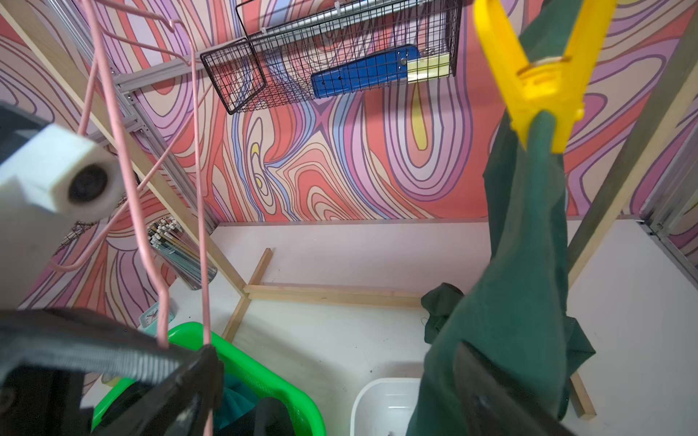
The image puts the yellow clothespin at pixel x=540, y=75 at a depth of 2.7 inches.
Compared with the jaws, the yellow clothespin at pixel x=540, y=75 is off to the right.
